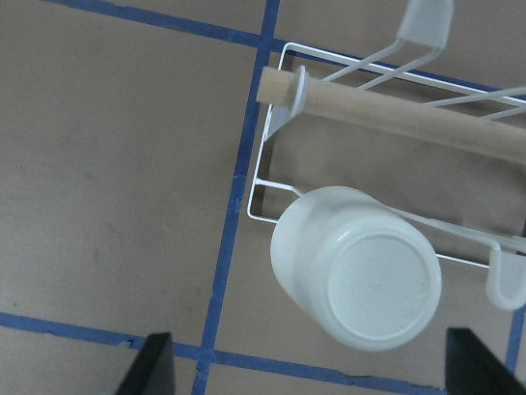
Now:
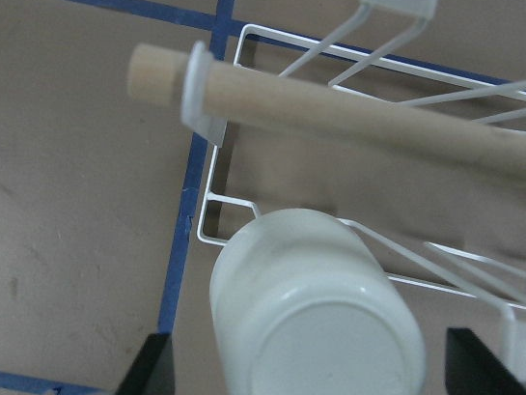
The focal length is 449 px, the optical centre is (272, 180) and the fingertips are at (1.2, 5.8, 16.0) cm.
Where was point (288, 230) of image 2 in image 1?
[338, 197]
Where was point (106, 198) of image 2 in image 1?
[171, 183]
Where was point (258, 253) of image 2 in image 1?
[319, 211]
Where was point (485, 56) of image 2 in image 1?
[479, 69]
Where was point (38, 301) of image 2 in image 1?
[114, 268]
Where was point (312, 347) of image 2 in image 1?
[366, 266]
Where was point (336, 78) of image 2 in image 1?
[363, 85]
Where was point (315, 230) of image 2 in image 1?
[357, 197]
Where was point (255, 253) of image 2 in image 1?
[317, 211]
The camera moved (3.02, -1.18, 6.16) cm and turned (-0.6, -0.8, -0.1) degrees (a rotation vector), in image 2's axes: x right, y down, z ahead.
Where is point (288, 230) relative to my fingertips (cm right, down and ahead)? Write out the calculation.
In image 1: (338, 197)
Lens distortion: small
Corrected for the turn = (338, 197) rotated by (0.6, 0.8, 0.1) degrees = (344, 192)
Disparity in x = 344 - 288 = 56 px
Pixels from centre = 344 - 272 = 72 px
Depth = (focal length × move right - pixels from centre × move ahead) / disparity = (449 × 3.02 - 72 × 6.16) / 56 = (1355.98 - 443.52) / 56 = 912.46 / 56 = 16.3 cm
Right of the camera = (x - centre x) × depth / focal length = (288 - 272) × 16.3 / 449 = 0.6 cm
Down from the camera = (y - centre y) × depth / focal length = (230 - 180) × 16.3 / 449 = 1.8 cm
Offset = (right, down, depth) - fingertips = (0.6, 1.8, 16.3) - (1.2, 5.8, 16.0) = (-0.6, -4.0, 0.3) cm
Between the fingers? no
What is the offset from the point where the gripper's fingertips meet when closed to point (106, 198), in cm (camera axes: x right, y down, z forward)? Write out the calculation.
In image 1: (171, 183)
Lens distortion: small
Corrected for the turn = (171, 183) rotated by (0.6, 0.8, 0.1) degrees = (178, 178)
Disparity in x = 178 - 106 = 72 px
Pixels from centre = 178 - 272 = -94 px
Depth = (focal length × move right - pixels from centre × move ahead) / disparity = (449 × 3.02 - (-94) × 6.16) / 72 = (1355.98 - (-579.04)) / 72 = 1935.02 / 72 = 26.9 cm
Right of the camera = (x - centre x) × depth / focal length = (106 - 272) × 26.9 / 449 = -9.9 cm
Down from the camera = (y - centre y) × depth / focal length = (198 - 180) × 26.9 / 449 = 1.1 cm
Offset = (right, down, depth) - fingertips = (-9.9, 1.1, 26.9) - (1.2, 5.8, 16.0) = (-11.1, -4.7, 10.9) cm
Between the fingers? no
